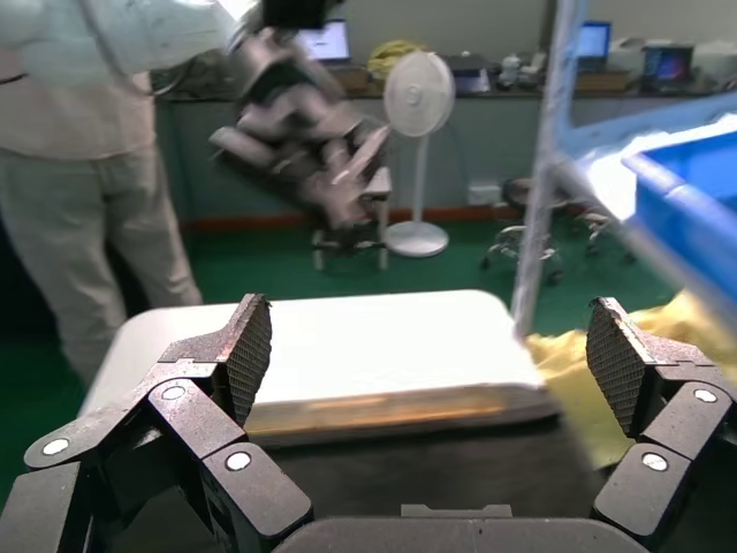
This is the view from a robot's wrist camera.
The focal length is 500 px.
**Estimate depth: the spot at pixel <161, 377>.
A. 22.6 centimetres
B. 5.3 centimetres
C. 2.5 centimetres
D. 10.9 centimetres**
D. 10.9 centimetres

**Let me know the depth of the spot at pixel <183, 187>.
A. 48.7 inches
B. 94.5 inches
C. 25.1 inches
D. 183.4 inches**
B. 94.5 inches

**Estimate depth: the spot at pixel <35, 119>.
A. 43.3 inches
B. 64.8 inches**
A. 43.3 inches

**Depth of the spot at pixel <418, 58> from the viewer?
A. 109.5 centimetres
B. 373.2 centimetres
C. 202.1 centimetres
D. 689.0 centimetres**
C. 202.1 centimetres

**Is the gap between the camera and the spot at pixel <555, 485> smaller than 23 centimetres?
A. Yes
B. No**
B. No

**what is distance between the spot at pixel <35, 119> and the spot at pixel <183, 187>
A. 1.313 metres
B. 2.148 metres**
A. 1.313 metres

